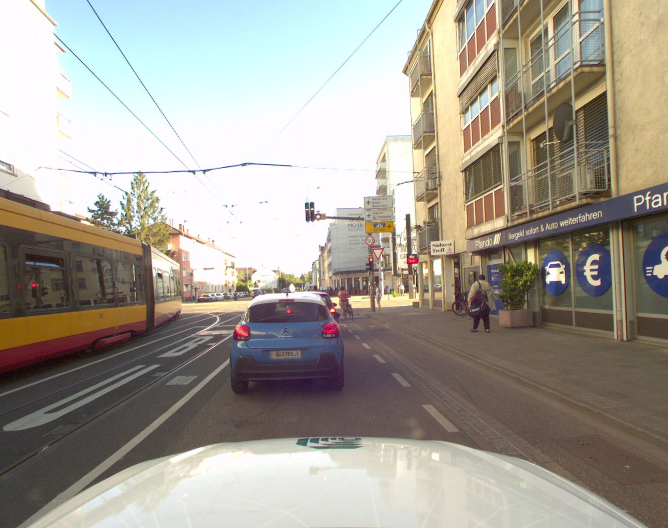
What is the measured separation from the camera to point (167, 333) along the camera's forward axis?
48.2 ft

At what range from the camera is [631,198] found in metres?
7.61

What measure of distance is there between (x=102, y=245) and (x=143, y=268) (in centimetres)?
270

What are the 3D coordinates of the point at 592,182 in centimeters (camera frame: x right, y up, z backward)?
(562, 173, -895)

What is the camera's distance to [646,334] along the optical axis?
8008 millimetres

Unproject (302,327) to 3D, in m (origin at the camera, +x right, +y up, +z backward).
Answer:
(-0.47, -0.92, -5.68)

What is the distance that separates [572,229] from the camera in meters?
9.73

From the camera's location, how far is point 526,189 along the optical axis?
37.6ft

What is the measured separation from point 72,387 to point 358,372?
494 cm

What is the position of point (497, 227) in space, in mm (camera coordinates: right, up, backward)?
(5002, 1095, -12468)

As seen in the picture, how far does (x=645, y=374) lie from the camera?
18.3 feet

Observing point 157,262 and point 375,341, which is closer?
point 375,341

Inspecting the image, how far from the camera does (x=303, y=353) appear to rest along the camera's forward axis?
18.1ft

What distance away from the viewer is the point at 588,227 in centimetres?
1029

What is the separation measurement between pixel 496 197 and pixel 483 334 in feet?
15.1

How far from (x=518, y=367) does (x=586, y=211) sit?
4230mm

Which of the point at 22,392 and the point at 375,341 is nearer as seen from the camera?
the point at 22,392

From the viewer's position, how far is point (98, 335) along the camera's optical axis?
9850 millimetres

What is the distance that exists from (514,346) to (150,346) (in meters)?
9.63

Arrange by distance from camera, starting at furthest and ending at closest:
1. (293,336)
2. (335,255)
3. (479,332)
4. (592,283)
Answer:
(335,255) → (479,332) → (592,283) → (293,336)

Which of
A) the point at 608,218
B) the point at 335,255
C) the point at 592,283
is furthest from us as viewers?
the point at 335,255

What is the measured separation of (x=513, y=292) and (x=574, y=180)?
354 cm

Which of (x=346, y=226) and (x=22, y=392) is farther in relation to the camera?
(x=346, y=226)
